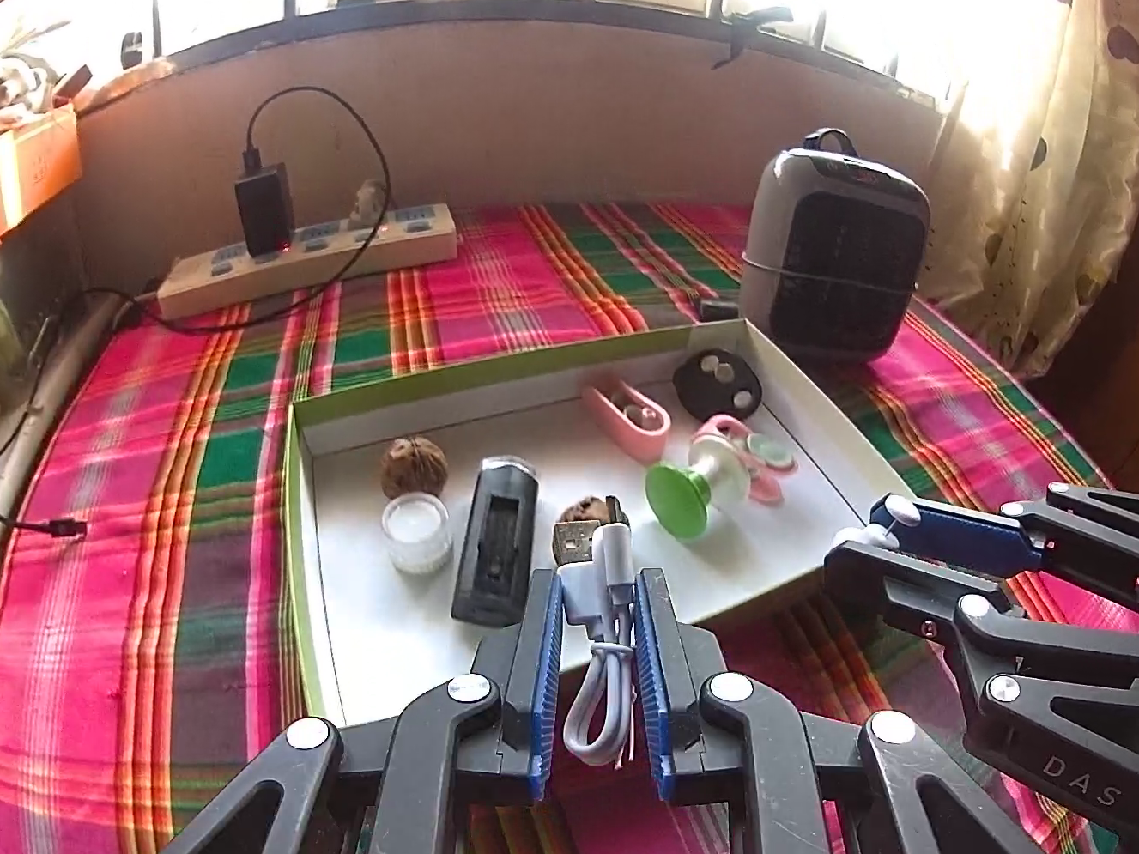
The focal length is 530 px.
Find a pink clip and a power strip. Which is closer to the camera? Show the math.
Pink clip: at (631, 419), depth ≈ 25.3 cm
Power strip: at (416, 237), depth ≈ 36.3 cm
Compare the depths: 25.3 < 36.3
Answer: pink clip
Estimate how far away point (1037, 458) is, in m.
0.29
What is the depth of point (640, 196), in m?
0.53
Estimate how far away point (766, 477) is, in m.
0.24
